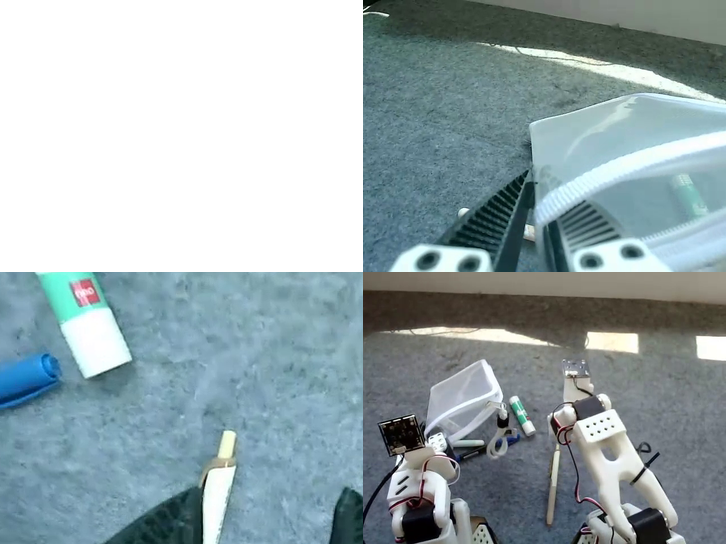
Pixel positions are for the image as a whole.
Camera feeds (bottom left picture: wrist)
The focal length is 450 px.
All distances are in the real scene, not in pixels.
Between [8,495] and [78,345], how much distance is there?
0.278 ft

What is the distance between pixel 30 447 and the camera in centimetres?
20.9

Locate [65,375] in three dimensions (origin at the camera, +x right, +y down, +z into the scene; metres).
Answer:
(-0.049, -0.014, 0.199)

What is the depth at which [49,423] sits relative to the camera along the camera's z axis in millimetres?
205

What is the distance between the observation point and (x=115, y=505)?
20.5 centimetres

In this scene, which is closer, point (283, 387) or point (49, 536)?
point (283, 387)

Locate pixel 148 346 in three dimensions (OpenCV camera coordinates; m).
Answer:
(-0.013, -0.025, 0.188)

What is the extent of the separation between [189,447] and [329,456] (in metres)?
0.059

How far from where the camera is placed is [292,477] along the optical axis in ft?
0.606

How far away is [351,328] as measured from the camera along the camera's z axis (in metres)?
0.169

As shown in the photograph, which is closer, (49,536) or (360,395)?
(360,395)

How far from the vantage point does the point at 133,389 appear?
19.4 cm

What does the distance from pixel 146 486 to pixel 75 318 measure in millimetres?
76

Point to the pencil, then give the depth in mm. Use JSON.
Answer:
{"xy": [212, 497], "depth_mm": 185}

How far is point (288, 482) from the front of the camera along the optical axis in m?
0.185

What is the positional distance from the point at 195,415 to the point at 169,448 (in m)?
0.019

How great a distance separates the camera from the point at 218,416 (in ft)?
0.613
